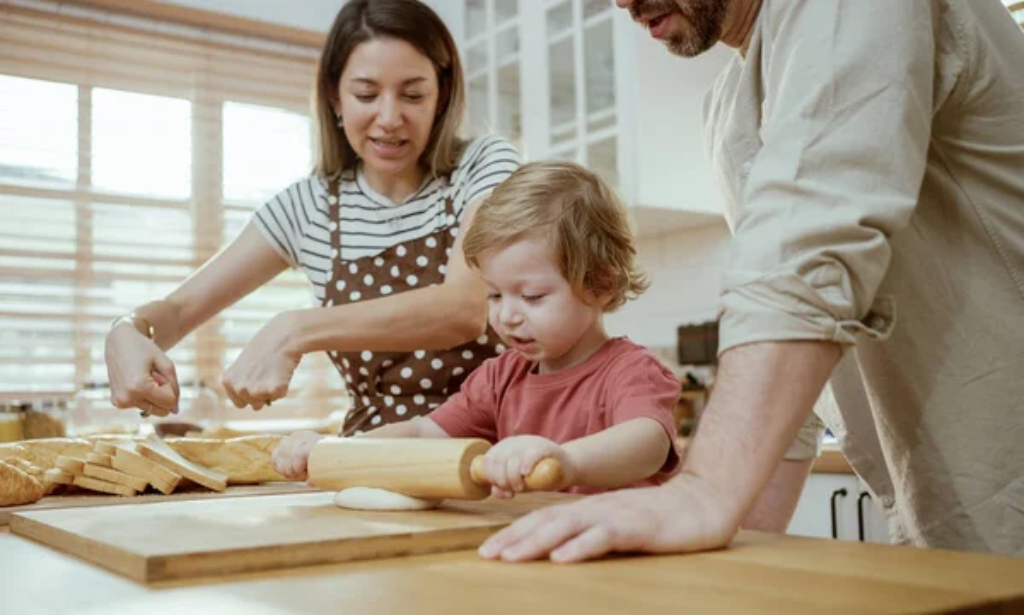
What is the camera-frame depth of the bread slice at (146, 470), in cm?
109.2
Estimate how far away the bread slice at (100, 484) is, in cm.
111.1
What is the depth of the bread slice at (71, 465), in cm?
111.8
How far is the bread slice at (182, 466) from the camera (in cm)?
110.5
